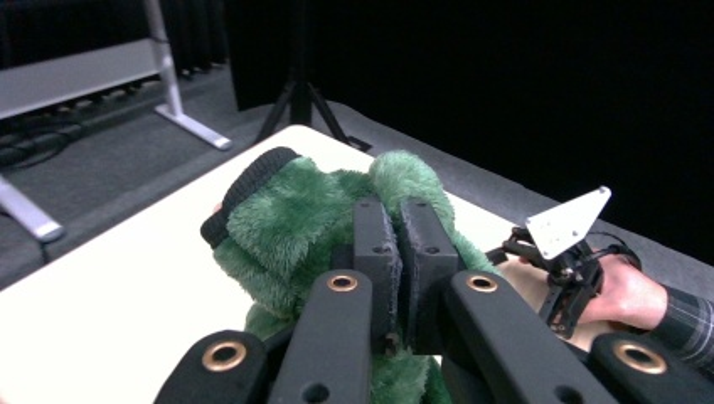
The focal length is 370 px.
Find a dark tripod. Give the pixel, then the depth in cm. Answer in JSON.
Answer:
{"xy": [300, 93], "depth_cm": 156.4}

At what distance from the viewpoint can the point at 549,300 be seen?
389mm

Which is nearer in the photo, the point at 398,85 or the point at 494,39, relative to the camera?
the point at 494,39

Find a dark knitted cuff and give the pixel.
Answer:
[245, 191]

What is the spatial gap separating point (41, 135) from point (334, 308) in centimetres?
209.9

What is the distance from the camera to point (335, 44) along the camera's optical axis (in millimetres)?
1328

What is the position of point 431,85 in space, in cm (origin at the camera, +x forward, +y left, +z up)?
(114.9, -23.5, 36.9)

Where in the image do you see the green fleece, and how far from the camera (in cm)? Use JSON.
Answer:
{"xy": [295, 219], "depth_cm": 12.2}

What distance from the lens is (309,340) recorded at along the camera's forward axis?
2.25 inches

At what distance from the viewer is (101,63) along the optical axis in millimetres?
1467

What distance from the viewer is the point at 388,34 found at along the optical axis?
1.17 m

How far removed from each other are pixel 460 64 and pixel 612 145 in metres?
0.45

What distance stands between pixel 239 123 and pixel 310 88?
518 millimetres

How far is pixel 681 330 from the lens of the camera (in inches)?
14.44

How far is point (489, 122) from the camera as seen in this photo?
3.560ft

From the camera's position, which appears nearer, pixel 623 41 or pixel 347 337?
pixel 347 337

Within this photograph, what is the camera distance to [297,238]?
0.376ft

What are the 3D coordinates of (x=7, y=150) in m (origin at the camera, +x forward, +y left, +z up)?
(1.499, 1.443, 0.213)

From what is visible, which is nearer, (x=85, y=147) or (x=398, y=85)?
(x=398, y=85)

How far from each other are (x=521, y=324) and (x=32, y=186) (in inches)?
72.16
